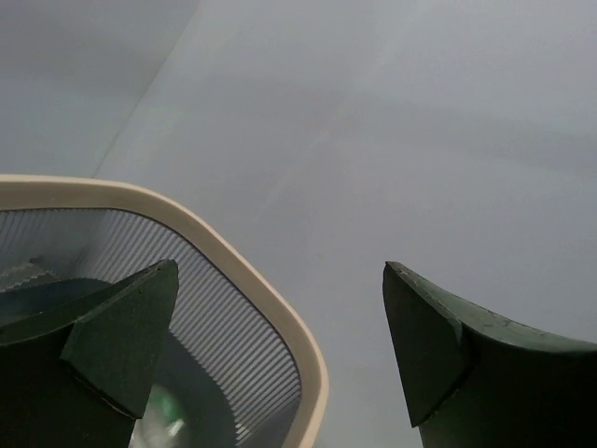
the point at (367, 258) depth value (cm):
55.6
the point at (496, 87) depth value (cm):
46.4
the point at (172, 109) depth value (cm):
54.6
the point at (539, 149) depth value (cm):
46.7
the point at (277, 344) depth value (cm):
33.2
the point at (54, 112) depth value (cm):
41.7
